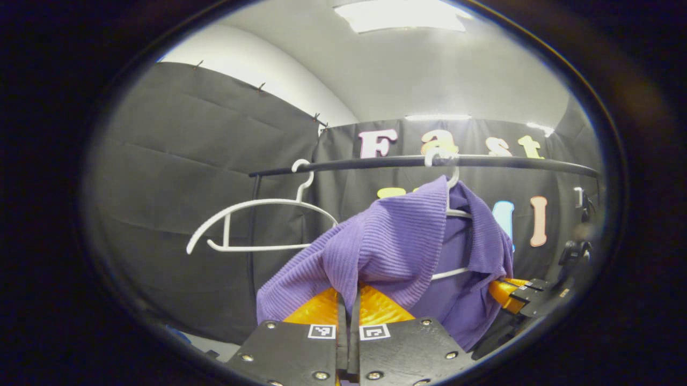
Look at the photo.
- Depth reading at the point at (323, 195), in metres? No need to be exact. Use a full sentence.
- Measured from the camera, the point at (323, 195) is 1.08 metres away.
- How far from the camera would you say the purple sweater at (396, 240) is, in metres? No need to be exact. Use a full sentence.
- The estimated depth of the purple sweater at (396, 240) from the camera is 0.14 metres.
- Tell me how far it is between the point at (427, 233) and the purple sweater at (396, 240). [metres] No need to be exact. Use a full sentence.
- A straight line from the point at (427, 233) to the purple sweater at (396, 240) would be 0.03 metres long.
